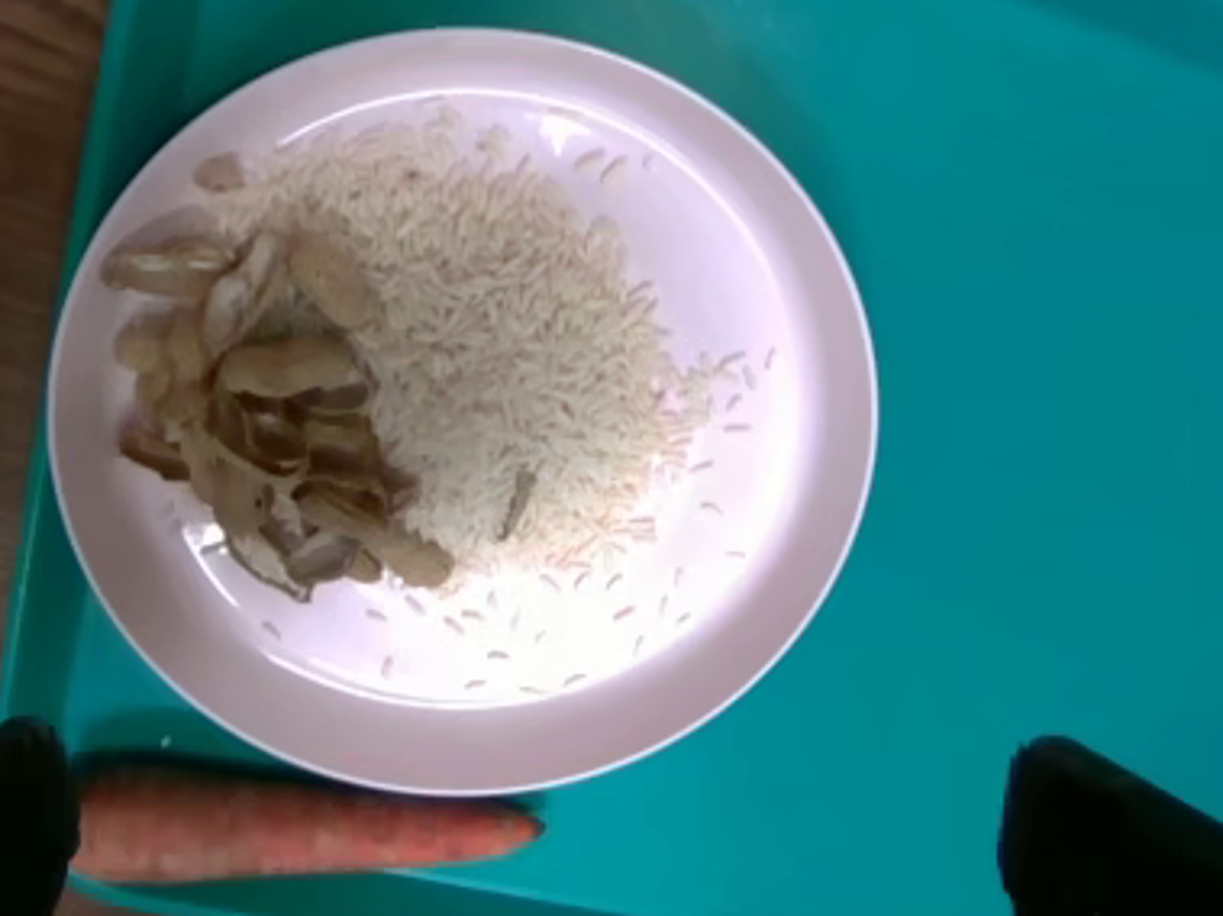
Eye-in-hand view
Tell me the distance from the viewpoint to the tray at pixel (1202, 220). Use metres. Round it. 0.25 metres, roughly.
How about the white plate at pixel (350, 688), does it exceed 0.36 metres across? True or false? False
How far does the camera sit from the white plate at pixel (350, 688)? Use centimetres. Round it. The depth is 28 centimetres.
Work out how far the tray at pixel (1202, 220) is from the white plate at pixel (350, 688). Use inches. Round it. Roughly 10 inches.
